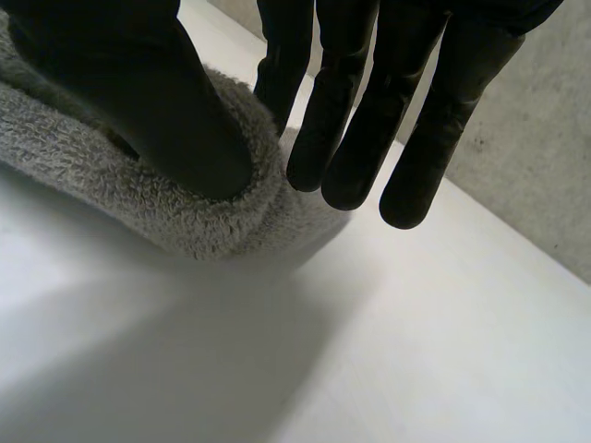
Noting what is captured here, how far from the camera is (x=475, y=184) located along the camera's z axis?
1.970ft

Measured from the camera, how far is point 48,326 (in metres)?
0.162

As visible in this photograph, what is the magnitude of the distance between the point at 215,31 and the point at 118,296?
0.554 meters

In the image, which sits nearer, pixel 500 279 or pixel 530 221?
pixel 500 279

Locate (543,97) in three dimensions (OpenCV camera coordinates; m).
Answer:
(0.368, -0.177, 0.527)

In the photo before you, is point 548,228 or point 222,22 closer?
point 548,228

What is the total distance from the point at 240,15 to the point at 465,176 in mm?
567

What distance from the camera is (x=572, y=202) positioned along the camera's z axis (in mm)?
535

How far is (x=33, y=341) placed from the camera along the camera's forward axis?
0.510ft

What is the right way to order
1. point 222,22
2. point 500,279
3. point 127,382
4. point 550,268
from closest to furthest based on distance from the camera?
1. point 127,382
2. point 500,279
3. point 550,268
4. point 222,22

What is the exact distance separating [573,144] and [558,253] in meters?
0.166

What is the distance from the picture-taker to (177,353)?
179 mm

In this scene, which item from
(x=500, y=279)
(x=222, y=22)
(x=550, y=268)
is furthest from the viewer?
(x=222, y=22)

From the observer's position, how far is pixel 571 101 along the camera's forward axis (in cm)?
51.1

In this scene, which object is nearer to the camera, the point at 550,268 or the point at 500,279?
the point at 500,279

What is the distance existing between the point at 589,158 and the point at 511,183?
10.1 centimetres

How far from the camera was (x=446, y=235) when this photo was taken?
41.9 cm

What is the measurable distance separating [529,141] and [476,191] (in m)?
0.105

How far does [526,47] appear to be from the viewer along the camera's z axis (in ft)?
1.724

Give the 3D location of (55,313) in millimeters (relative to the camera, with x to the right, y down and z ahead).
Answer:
(-110, 44, 167)

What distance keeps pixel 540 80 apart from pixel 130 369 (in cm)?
62.6

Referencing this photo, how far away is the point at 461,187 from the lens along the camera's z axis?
0.608 m

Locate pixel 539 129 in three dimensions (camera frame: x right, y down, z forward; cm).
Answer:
(36.9, -13.3, 53.7)
